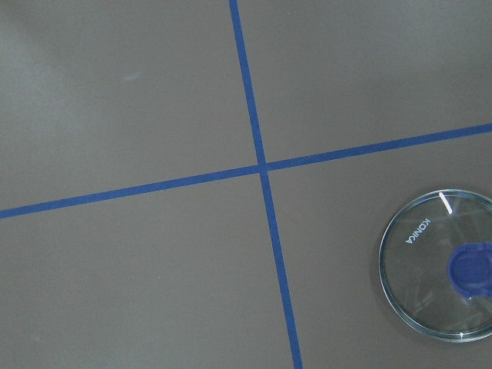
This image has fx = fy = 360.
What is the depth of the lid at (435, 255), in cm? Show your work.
Actual size ≈ 16.9 cm
Edges: (435, 191), (435, 337)
Size in pixels = 337 − 191 = 146 px
Distance from the camera = focal length × actual size ÷ size in pixels = 360 × 16.9 ÷ 146 = 41.7 cm
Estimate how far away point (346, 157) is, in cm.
44.0
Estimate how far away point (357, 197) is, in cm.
43.6
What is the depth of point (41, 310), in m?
0.443
